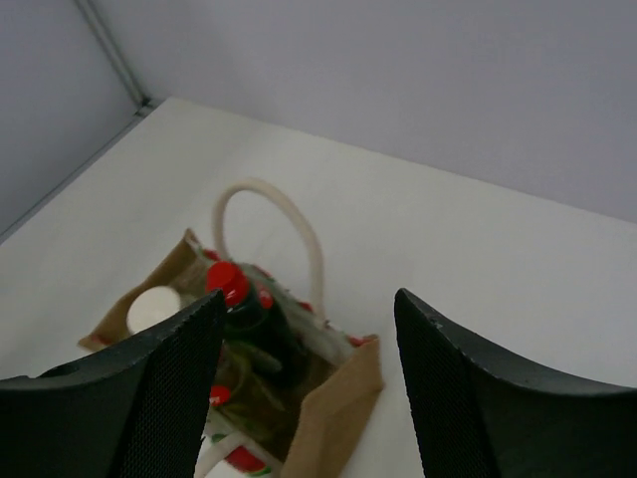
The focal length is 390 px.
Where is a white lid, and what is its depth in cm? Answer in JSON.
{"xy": [157, 304], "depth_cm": 33.6}
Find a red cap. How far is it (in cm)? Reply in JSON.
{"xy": [226, 278], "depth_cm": 28.2}
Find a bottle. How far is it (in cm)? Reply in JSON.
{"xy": [257, 329], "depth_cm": 31.8}
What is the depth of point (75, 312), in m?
0.530
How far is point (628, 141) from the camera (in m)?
0.426
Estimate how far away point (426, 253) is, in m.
0.515
